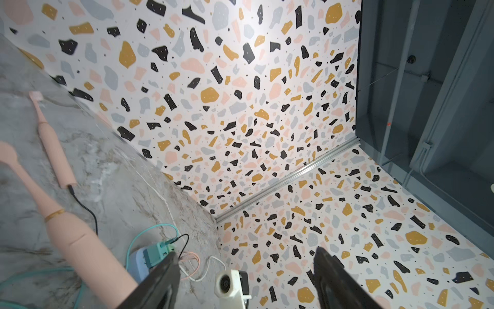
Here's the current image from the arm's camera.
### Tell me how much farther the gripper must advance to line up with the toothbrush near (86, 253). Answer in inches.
About 1.6 inches, forward only.

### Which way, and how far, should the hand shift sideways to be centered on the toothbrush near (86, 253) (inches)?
Maybe 5.5 inches left.

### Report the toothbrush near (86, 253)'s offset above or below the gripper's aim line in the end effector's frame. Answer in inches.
It's 2.0 inches down in the gripper's frame.

